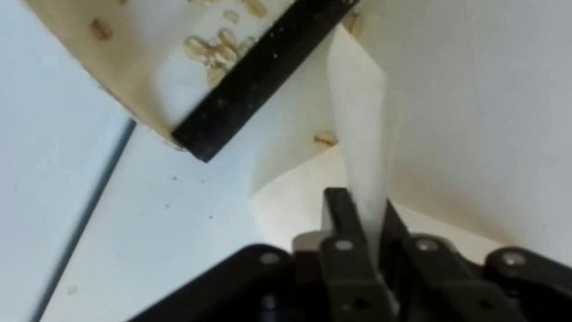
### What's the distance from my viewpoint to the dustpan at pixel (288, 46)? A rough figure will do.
196mm.

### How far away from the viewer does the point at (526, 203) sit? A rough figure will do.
204mm.

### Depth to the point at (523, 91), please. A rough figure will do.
205mm.

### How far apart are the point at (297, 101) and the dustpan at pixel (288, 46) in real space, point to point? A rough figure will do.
21mm.

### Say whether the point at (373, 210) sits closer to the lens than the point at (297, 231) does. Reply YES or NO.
YES.

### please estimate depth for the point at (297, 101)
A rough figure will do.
200mm.

